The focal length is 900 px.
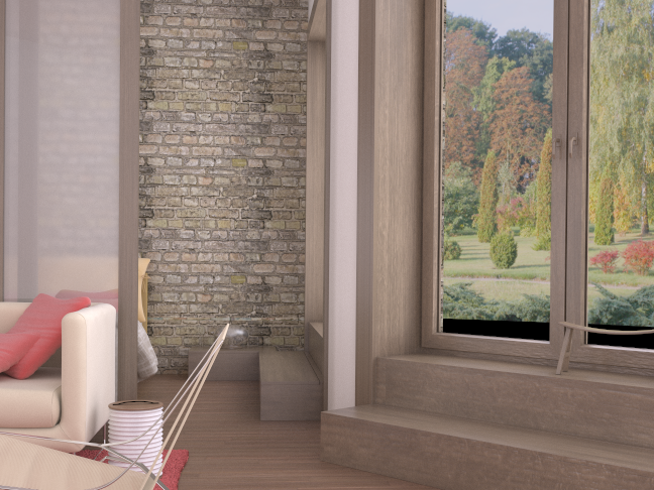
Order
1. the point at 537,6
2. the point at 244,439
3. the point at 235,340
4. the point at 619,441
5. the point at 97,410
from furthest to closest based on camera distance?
1. the point at 235,340
2. the point at 244,439
3. the point at 537,6
4. the point at 97,410
5. the point at 619,441

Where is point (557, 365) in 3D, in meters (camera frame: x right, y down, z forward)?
(1.04, 0.54, 4.01)

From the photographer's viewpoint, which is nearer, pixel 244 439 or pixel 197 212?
pixel 244 439

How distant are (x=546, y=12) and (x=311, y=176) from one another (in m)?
3.18

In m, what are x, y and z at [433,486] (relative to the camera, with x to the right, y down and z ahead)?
(0.46, 1.05, 3.87)

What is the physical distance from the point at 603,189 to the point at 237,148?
4.11m

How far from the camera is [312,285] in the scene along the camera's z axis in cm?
727

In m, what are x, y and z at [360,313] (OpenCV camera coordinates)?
(0.18, 0.36, 4.70)

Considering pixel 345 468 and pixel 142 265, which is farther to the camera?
pixel 142 265

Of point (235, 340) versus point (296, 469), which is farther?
point (235, 340)

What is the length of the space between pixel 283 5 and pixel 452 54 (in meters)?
3.28

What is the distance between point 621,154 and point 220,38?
444 centimetres

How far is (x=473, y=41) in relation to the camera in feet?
15.4

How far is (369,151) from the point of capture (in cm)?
467

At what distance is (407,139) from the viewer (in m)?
4.84

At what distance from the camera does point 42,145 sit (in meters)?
4.78

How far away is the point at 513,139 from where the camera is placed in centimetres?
452

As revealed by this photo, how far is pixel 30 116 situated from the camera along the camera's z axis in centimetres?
477

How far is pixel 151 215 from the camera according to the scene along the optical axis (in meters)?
7.61

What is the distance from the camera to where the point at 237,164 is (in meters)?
7.68

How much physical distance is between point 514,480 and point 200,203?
4.65m

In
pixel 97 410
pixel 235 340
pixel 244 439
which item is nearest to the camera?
pixel 97 410

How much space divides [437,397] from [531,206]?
1.06m
